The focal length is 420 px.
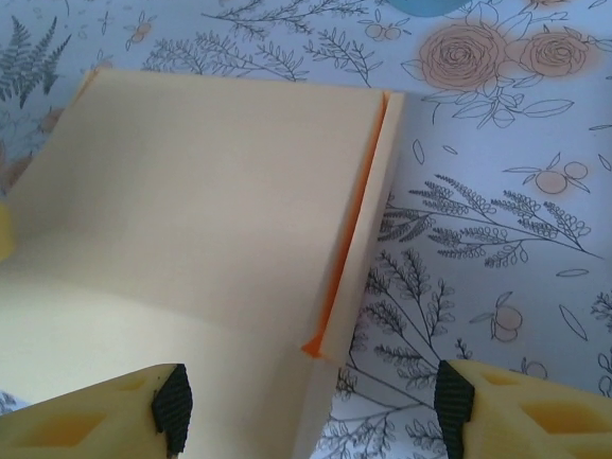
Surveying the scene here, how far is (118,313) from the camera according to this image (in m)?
0.142

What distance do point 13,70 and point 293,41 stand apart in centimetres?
20.2

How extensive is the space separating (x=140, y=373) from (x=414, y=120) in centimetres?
16.1

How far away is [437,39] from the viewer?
208mm

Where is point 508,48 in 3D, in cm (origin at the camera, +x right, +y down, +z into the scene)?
(9.8, -8.8, 19.6)

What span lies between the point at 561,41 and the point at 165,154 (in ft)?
0.616

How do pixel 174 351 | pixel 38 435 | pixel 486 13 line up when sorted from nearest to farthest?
pixel 38 435 → pixel 174 351 → pixel 486 13

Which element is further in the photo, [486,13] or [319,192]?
[486,13]

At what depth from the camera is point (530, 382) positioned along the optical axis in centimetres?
7.7

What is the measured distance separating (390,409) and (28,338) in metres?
0.133

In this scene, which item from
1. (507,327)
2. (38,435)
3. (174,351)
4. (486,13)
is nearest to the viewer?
(38,435)

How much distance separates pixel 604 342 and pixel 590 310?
0.012 m

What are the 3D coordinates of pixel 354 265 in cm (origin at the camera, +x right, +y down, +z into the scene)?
(1.7, 1.2, 14.3)

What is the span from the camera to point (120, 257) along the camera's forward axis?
147 mm

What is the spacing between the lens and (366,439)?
0.153 meters

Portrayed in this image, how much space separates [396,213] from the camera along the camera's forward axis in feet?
0.593

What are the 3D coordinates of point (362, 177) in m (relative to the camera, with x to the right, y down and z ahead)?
(0.020, -0.019, 0.150)

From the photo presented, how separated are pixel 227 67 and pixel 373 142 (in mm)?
122

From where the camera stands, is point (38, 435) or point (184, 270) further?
point (184, 270)

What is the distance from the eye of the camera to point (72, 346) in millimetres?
142

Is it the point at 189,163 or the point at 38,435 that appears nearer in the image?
the point at 38,435

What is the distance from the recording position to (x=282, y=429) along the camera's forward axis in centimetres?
12.2

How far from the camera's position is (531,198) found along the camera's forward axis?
0.169m
